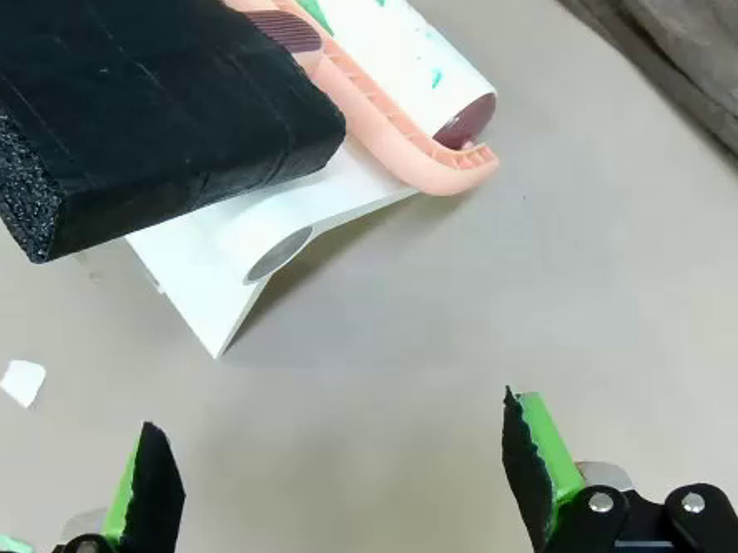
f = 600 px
### is pixel [717, 452] nearer to camera compared to the lint roller at [359, 34]
No.

### Is it the case that pixel [607, 14] lies farther from the camera than pixel [240, 0]?
Yes.

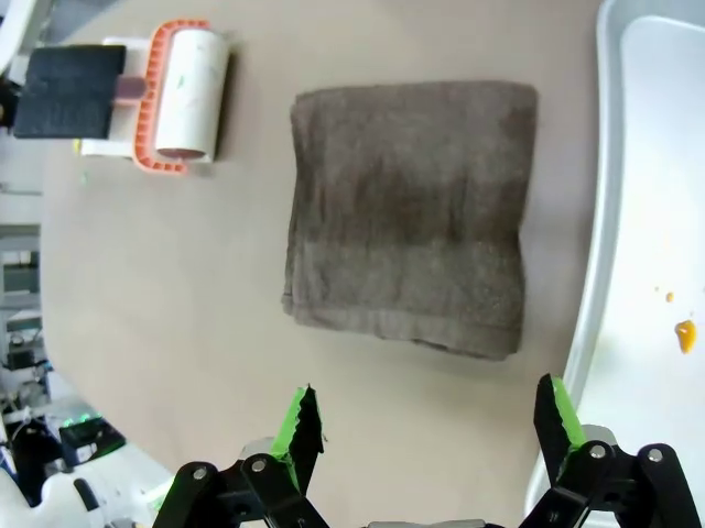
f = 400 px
### is pixel [286, 396] nearer to camera compared to pixel [491, 459]
No.

### Is it the case that the cloth at [413, 215] lies farther from the camera than pixel [171, 157]?
No.

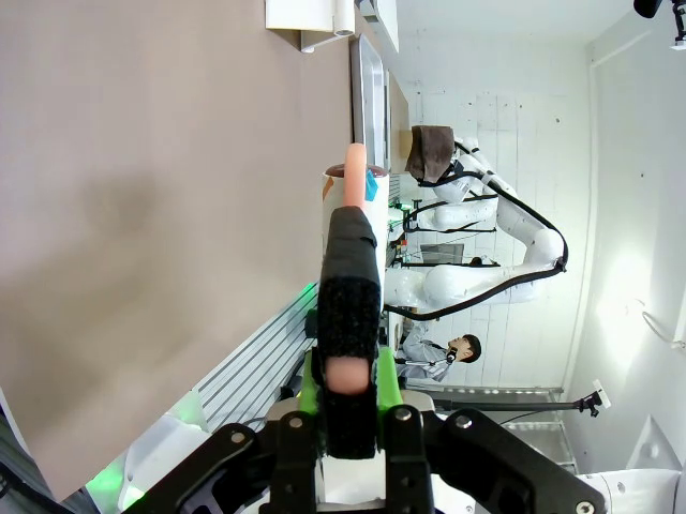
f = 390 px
### is pixel [444, 63] nearer to camera compared to pixel [517, 394]
Yes.

### Is it the case that pixel [637, 191] lies farther from the camera than pixel [213, 477]?
Yes.

